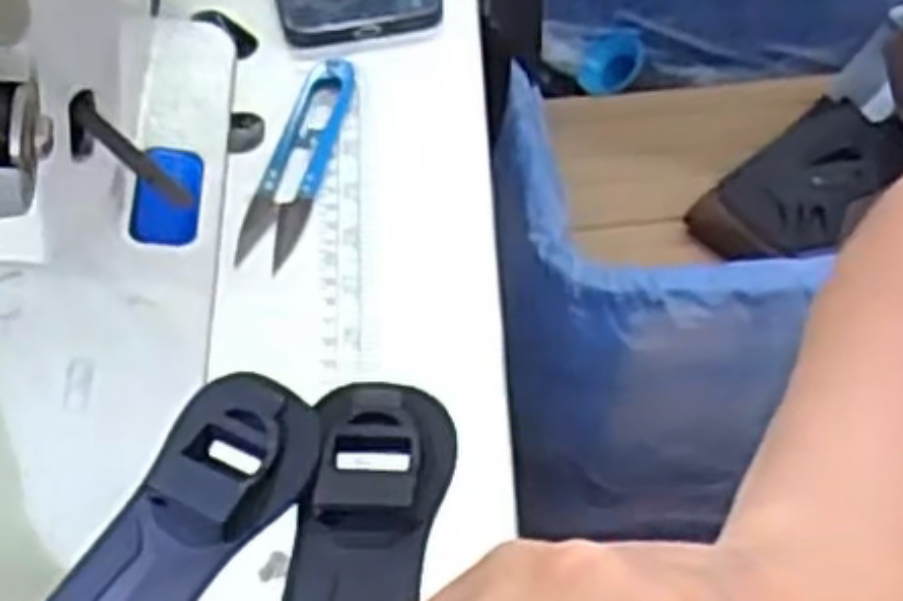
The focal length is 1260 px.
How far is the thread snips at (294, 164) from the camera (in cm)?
55.7
